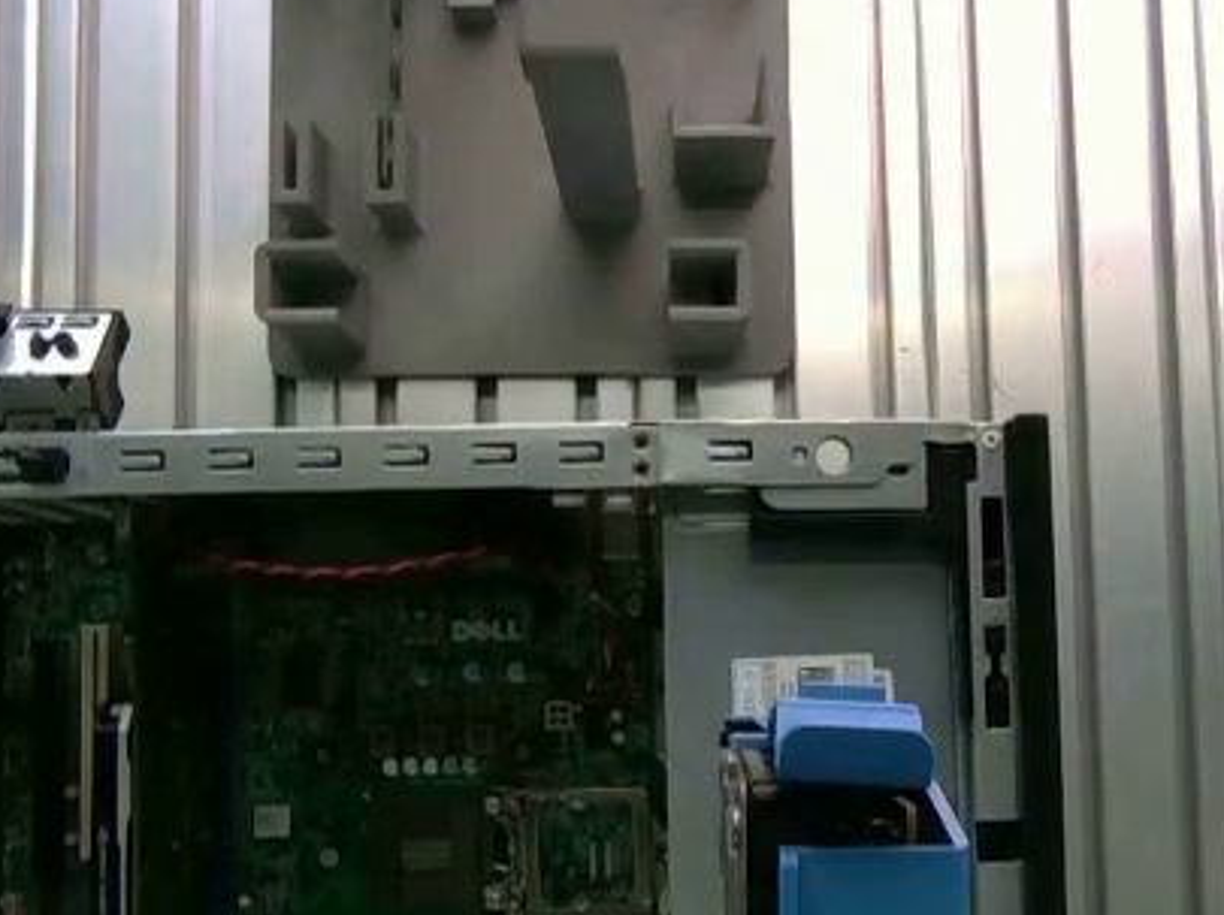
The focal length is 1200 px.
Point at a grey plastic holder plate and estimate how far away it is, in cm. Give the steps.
Pixel: (439, 264)
Endpoints: (276, 128), (784, 128)
Size in the image = 784 - 276 = 508 px
Real size ≈ 19.2 cm
Depth = focal length × real size / size in the image = 1200 × 19.2 / 508 = 45.4 cm
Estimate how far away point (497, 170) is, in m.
0.471
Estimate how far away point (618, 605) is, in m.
0.453
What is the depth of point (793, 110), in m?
0.487
